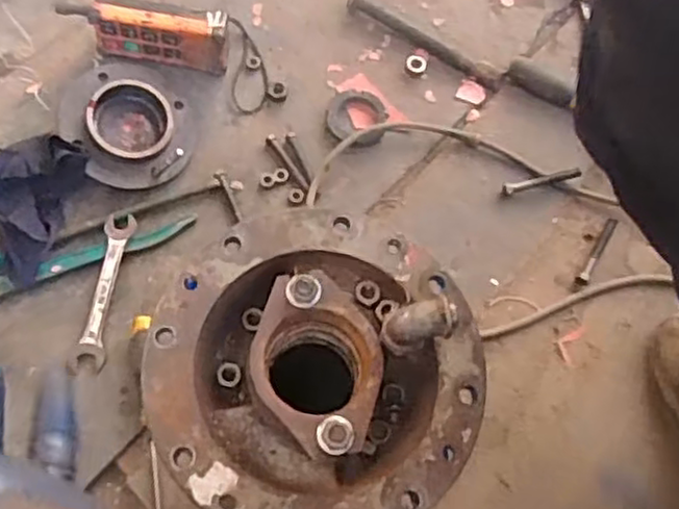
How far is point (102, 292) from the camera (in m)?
0.793
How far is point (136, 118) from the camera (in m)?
0.837
